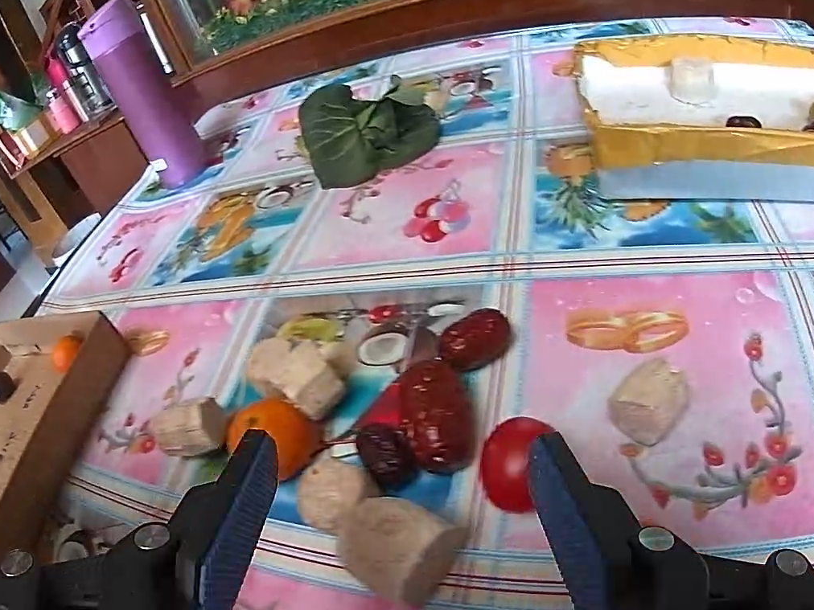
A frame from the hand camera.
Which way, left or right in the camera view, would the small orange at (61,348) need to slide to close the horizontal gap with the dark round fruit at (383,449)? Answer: Right.
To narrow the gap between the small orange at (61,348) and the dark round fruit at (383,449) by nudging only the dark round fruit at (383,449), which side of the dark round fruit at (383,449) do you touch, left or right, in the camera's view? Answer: Right.
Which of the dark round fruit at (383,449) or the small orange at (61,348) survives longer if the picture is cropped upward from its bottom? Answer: The small orange.
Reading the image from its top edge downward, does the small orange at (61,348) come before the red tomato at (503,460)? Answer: Yes.
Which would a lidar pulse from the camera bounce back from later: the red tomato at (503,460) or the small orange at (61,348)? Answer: The small orange.
